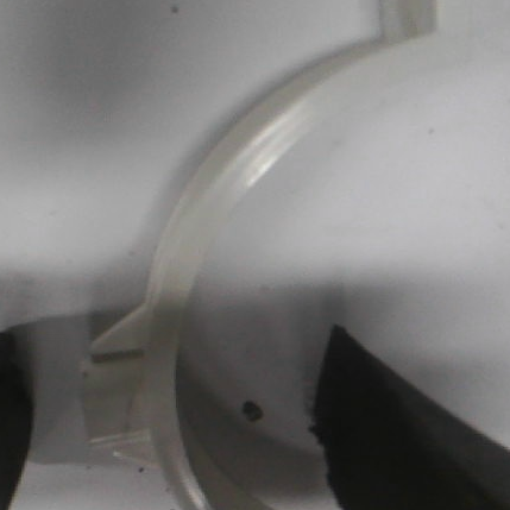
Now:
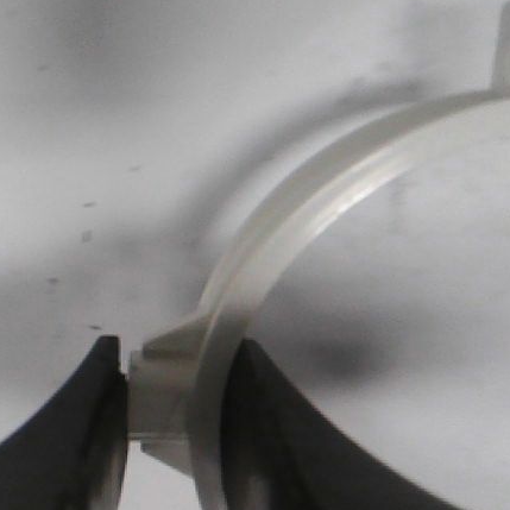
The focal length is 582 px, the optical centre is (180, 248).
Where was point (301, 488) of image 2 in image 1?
on the gripper
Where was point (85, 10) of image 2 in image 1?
out of view
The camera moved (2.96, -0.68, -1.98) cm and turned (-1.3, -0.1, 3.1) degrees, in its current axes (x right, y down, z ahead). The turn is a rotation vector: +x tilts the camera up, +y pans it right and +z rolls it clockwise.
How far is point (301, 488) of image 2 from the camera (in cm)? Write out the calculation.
Same point in image 1: it moves with the camera, so can't triangulate
Depth ≈ 7.1 cm
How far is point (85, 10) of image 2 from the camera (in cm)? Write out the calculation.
Same point in image 1: out of view, so can't triangulate
Depth ≈ 12.6 cm
